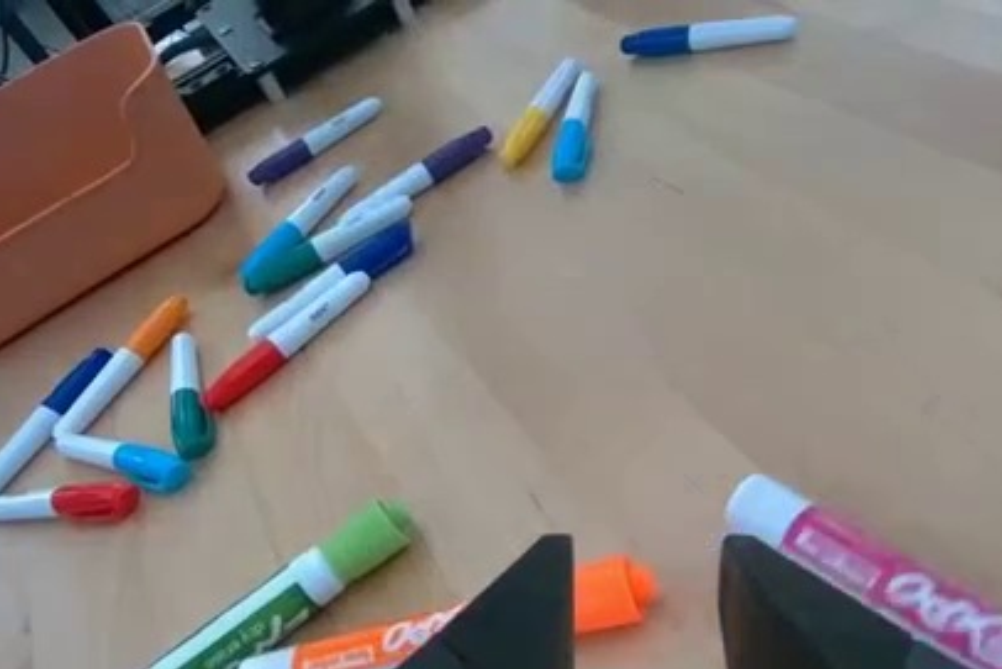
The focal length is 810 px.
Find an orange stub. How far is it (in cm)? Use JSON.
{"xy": [615, 581], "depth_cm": 21.0}
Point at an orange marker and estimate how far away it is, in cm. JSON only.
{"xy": [166, 319], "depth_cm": 39.0}
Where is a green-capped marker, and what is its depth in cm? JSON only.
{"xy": [193, 423], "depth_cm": 32.3}
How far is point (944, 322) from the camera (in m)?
0.248
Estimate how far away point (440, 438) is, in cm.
28.7
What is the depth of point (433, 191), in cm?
40.0
